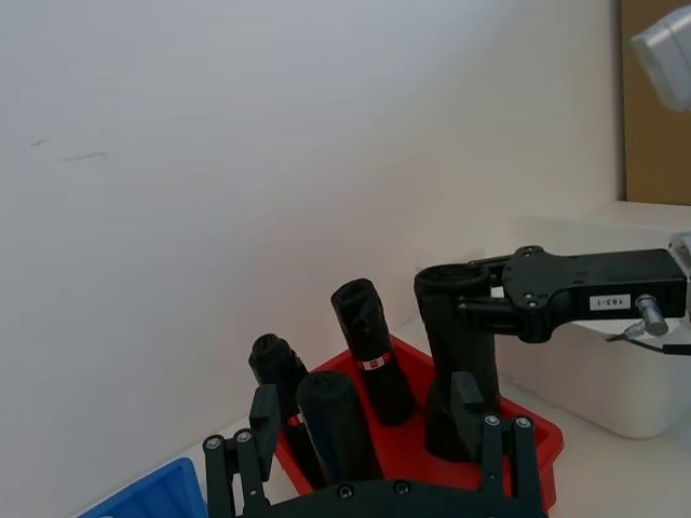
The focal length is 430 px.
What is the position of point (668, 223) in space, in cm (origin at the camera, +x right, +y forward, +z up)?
(52.5, 68.7, 4.8)

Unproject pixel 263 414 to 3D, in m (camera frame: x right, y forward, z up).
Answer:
(-0.032, 0.164, -0.063)

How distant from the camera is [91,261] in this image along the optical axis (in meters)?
0.429

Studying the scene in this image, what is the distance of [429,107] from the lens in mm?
594

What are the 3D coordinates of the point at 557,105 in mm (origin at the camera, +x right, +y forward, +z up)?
(356, 713, 250)

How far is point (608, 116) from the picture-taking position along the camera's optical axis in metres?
0.780

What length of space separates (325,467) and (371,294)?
16.1cm

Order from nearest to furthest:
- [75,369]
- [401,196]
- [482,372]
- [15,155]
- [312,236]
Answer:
1. [482,372]
2. [15,155]
3. [75,369]
4. [312,236]
5. [401,196]

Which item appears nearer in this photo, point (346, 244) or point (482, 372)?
point (482, 372)

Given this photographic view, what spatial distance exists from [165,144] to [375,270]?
31.0 centimetres

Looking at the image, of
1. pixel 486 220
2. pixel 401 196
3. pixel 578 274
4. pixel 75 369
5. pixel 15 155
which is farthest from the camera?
pixel 486 220

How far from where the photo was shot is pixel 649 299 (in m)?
0.234

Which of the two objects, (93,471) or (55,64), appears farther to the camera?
(93,471)

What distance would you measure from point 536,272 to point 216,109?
368mm

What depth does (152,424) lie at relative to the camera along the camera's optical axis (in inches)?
19.10

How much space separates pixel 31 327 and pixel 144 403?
14.0 centimetres

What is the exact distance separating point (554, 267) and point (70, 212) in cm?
43.3

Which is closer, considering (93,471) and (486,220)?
(93,471)

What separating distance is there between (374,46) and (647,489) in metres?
0.531

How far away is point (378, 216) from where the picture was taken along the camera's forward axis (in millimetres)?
586

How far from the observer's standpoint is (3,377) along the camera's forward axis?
1.340ft

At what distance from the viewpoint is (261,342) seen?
36.7cm

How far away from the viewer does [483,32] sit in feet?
2.019
